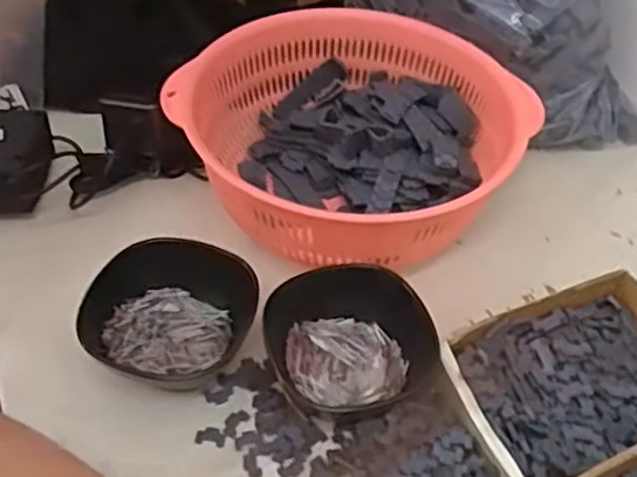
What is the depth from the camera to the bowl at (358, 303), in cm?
49.7
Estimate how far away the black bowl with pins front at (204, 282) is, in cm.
50.3
